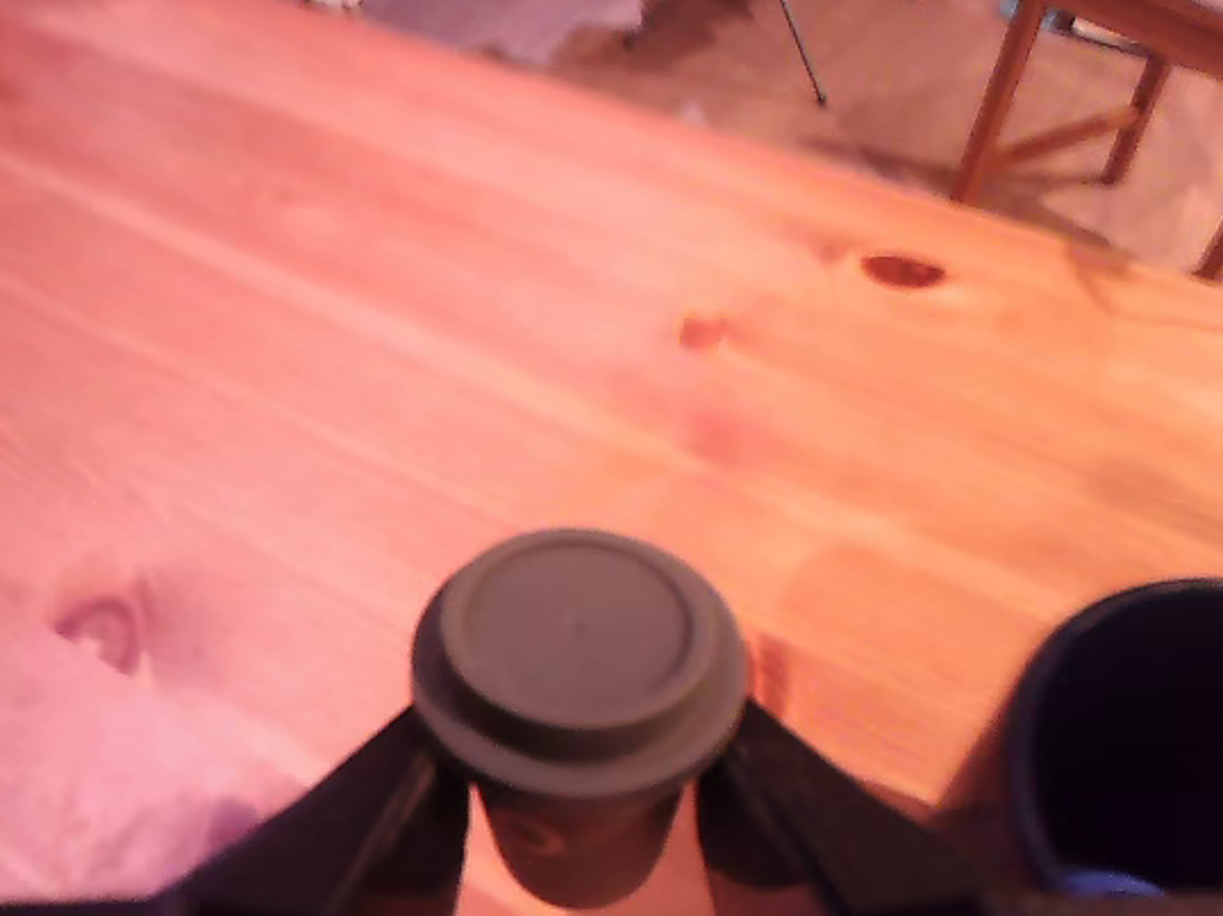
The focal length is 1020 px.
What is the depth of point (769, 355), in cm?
34.2
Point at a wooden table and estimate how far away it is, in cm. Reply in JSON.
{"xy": [253, 330], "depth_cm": 34.5}
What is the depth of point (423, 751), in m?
0.104
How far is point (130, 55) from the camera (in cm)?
47.6
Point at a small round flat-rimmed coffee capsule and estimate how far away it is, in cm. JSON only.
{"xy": [578, 658], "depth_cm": 10.5}
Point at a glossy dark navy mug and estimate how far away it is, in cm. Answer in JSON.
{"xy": [1144, 739], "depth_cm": 18.3}
